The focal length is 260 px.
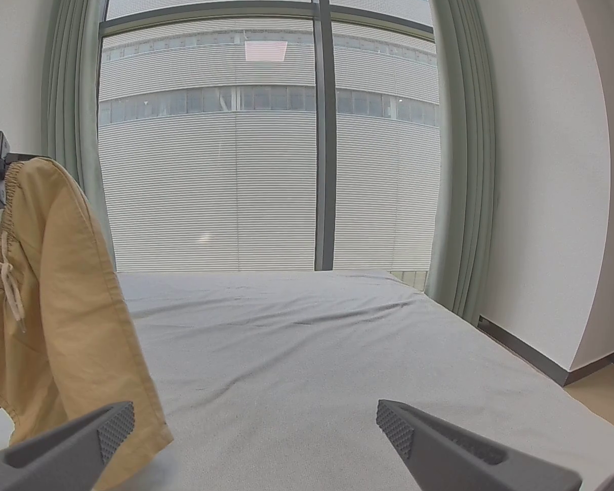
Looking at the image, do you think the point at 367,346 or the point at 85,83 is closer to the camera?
the point at 367,346

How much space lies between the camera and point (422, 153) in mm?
1589

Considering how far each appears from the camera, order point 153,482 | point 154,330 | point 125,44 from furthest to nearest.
1. point 125,44
2. point 154,330
3. point 153,482

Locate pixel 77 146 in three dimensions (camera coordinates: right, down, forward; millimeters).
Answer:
(-1244, -603, 1077)

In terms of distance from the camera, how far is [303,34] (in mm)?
1457

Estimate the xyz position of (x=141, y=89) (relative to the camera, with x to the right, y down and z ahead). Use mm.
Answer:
(-945, -978, 1269)

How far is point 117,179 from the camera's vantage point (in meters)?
1.31

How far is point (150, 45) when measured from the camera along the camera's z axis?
1240mm

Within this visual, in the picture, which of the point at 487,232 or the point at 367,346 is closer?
the point at 367,346

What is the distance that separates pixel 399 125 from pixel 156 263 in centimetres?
171.9

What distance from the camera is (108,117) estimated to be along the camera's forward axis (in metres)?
1.24

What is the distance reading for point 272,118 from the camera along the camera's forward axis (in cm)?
149.1

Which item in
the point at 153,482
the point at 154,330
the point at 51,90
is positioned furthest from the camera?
the point at 51,90

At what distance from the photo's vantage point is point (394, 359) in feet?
2.10

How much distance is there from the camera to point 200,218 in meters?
1.47

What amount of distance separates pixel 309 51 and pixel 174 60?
0.83 metres

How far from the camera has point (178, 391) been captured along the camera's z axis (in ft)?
1.48

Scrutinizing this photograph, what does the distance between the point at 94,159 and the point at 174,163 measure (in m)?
0.47

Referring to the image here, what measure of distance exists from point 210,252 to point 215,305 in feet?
2.18

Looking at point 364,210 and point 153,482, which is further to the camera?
point 364,210

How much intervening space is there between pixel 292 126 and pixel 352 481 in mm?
1624

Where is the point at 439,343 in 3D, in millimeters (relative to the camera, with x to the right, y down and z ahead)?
(404, 280, 730)

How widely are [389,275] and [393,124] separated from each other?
897mm
